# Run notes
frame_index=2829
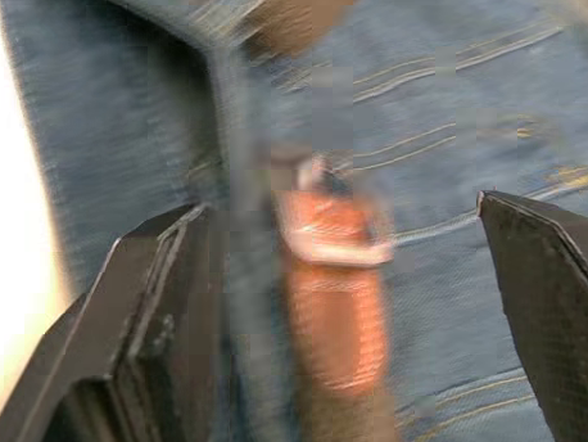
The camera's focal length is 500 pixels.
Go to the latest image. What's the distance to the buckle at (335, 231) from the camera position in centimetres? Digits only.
14.9
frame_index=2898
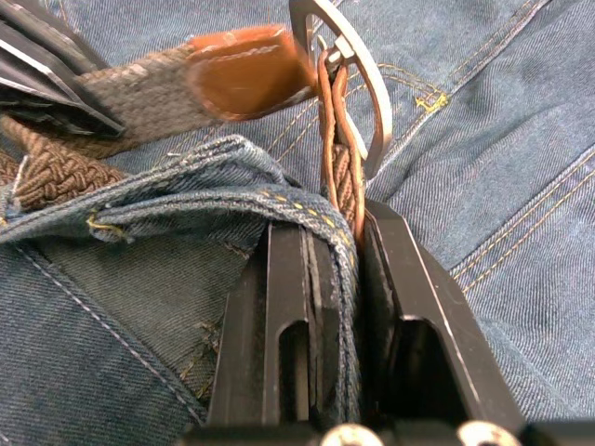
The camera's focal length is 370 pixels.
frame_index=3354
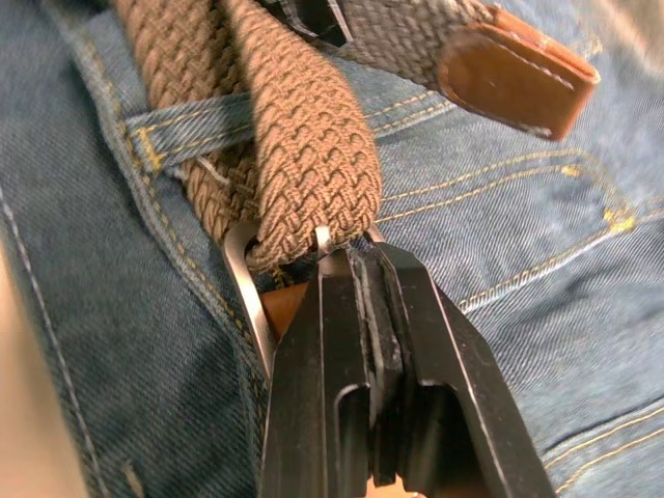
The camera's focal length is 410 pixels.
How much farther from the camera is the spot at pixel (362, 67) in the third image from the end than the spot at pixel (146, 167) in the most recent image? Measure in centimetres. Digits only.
11.3
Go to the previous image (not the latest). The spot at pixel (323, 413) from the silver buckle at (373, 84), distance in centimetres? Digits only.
7.1
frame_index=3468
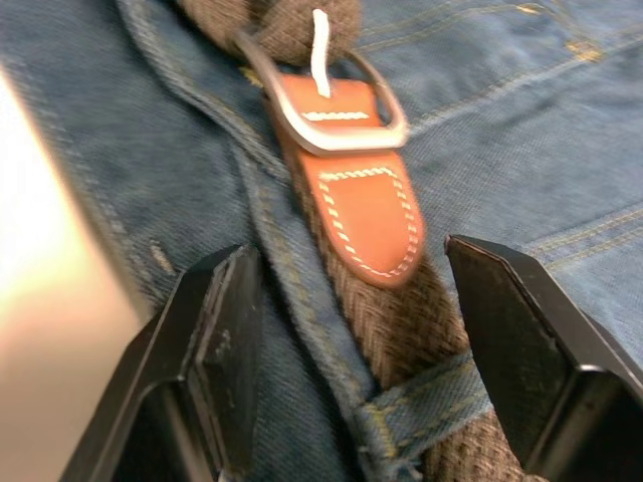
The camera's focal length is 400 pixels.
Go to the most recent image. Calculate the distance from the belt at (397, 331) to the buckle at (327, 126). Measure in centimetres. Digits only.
5.5
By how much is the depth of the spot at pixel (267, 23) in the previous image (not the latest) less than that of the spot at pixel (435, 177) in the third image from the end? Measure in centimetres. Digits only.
4.7
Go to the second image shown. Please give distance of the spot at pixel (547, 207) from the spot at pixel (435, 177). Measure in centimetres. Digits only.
4.7
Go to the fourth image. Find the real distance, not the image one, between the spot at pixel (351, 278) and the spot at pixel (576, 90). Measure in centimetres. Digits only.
13.5
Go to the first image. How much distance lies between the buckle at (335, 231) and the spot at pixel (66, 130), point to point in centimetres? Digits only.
9.8
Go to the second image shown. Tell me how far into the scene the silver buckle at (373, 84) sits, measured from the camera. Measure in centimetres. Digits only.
8.7
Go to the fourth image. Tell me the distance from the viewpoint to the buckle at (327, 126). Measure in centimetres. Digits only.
10.3
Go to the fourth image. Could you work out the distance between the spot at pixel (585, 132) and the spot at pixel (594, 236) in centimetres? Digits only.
4.4
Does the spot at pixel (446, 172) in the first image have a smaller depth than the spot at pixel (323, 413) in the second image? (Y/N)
N.
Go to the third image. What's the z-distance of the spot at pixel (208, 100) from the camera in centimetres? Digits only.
10.4
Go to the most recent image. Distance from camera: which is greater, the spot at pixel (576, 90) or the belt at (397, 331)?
spot at pixel (576, 90)
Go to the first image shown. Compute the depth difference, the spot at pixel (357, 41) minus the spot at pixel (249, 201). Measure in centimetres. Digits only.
6.6
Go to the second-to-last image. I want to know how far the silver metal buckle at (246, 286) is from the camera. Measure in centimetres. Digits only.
9.5
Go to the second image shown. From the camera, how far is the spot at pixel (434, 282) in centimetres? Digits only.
6.4
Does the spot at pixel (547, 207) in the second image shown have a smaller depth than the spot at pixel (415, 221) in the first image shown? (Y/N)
Y.
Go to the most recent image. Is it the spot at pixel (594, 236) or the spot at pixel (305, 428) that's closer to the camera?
spot at pixel (305, 428)
